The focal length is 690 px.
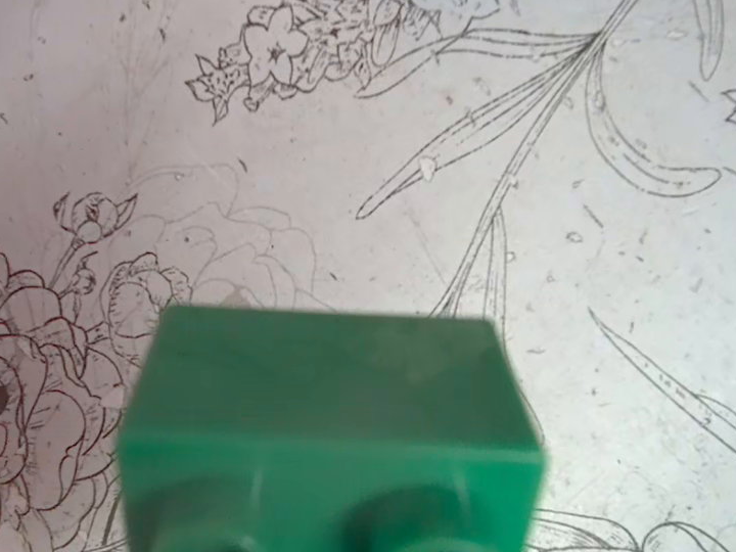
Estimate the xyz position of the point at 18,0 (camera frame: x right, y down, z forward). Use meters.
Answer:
(-0.104, -0.075, 0.204)

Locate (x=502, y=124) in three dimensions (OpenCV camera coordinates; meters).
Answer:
(0.038, -0.040, 0.209)

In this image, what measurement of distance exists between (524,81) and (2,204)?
0.16 metres

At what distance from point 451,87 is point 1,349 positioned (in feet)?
0.50

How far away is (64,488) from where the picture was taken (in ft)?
0.65

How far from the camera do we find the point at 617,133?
211 mm

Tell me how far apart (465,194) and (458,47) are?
1.55 inches

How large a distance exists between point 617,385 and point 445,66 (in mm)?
101

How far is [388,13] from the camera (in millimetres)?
209

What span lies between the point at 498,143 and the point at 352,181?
4.4 cm

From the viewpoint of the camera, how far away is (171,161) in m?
0.20

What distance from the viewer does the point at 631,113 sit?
21.1 cm

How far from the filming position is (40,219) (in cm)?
20.2

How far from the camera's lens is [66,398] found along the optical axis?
20.0 centimetres

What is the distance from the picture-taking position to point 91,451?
0.657 feet

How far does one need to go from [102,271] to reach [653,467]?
0.17 meters

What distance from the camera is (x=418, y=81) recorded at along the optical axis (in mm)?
209

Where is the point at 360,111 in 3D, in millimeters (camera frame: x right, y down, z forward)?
(-3, -44, 207)
